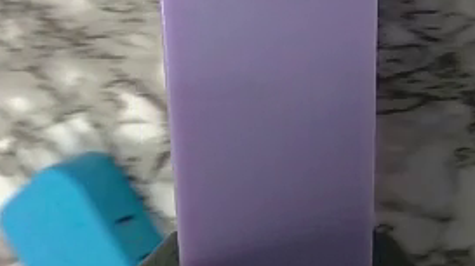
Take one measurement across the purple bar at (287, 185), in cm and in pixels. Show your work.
True span ~ 2.9 cm
Edges: (176, 185), (371, 185)
Span in pixels = 371 - 176 = 195 px
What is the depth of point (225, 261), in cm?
10.7
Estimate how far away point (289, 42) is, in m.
0.096
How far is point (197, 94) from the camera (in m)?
0.098
